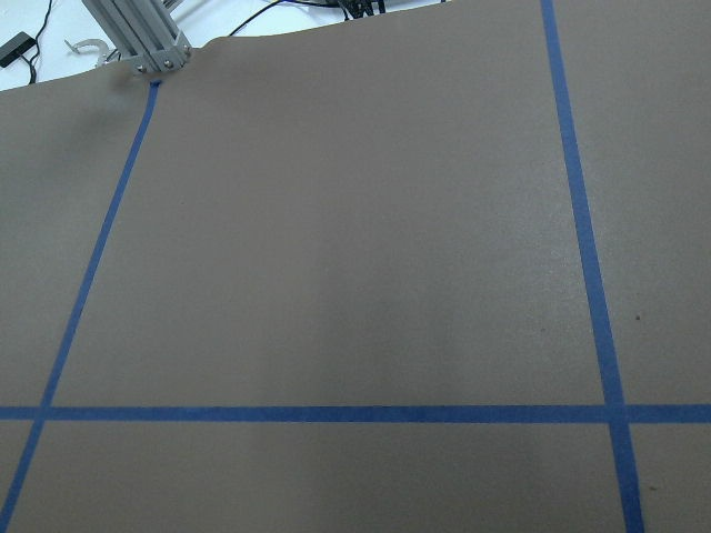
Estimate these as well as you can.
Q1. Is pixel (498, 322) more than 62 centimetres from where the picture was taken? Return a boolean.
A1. False

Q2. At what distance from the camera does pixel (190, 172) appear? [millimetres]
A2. Relative to the camera, pixel (190, 172) sits at a depth of 477 millimetres.

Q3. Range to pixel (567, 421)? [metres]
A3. Relative to the camera, pixel (567, 421) sits at a depth of 0.290 metres.

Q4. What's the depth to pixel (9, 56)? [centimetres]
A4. The camera sees pixel (9, 56) at a depth of 89.7 centimetres.

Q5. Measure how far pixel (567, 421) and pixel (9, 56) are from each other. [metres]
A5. The vector from pixel (567, 421) to pixel (9, 56) has a length of 1.053 metres.

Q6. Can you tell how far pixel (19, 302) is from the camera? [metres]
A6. The camera sees pixel (19, 302) at a depth of 0.451 metres.

